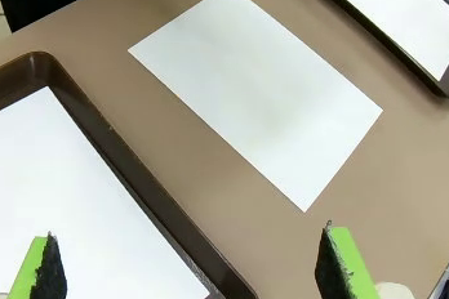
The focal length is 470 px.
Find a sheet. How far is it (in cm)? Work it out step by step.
Pixel: (247, 75)
Opposite edges: (182, 14), (344, 162)
Size in pixels = sqrt((344 - 182)^2 + (162 - 14)^2) = 219 px
Real size: about 29.4 cm
Depth = focal length * real size / size in pixels = 470 * 29.4 / 219 = 63.1 cm
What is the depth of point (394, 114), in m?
0.62
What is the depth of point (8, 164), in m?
0.47
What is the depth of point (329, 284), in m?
0.12
